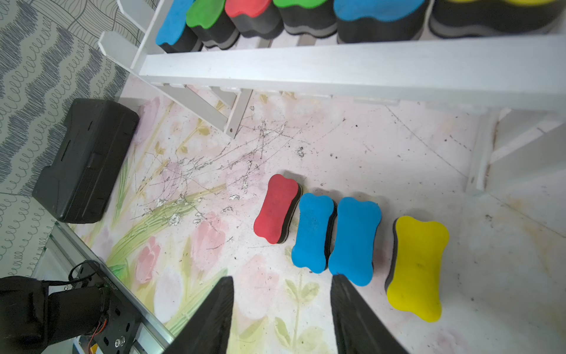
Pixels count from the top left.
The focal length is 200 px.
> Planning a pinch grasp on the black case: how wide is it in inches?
5.5
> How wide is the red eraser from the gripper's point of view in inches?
1.5
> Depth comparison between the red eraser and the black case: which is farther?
black case
